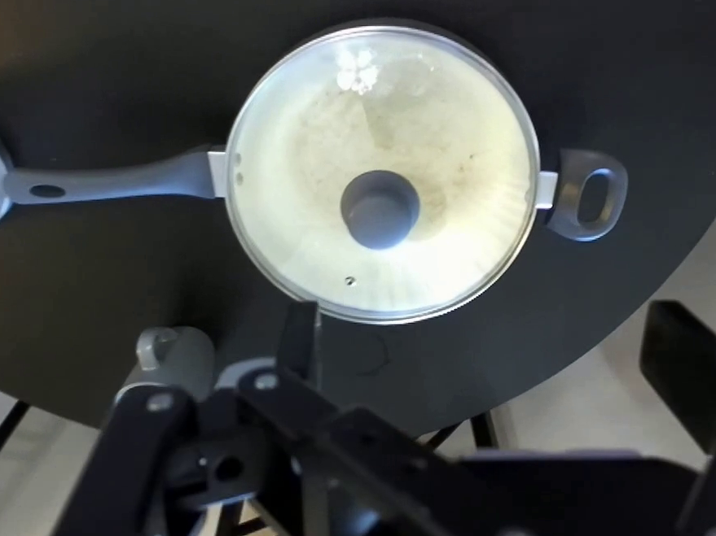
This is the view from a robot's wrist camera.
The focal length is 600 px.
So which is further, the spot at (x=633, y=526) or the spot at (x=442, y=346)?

the spot at (x=442, y=346)

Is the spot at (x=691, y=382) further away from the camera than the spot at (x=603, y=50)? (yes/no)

no

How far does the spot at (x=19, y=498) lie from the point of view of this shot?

1.097 m

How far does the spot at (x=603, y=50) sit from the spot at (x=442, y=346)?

0.356 m

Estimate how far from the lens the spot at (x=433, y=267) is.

0.602 m

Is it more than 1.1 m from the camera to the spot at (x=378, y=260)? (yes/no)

no

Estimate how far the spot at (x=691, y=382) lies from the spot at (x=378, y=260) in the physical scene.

0.448 m

